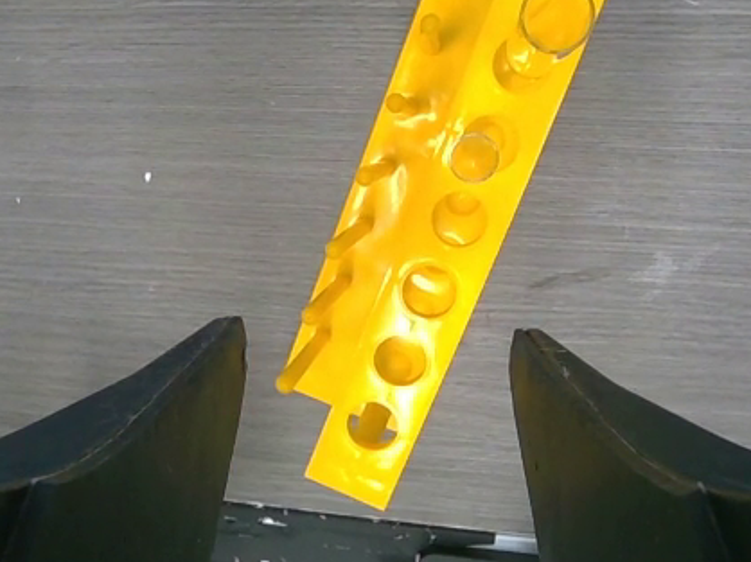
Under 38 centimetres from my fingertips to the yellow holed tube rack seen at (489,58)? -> Yep
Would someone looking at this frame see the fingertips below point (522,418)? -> Nope
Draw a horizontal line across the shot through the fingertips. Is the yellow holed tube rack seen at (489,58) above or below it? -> Above
